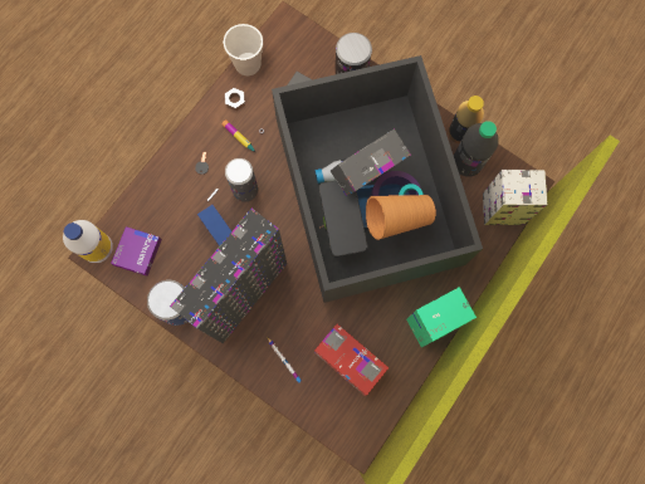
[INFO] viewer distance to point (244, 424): 2.0 m
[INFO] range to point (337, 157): 1.5 m
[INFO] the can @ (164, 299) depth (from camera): 1.4 m
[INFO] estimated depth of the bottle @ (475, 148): 1.4 m
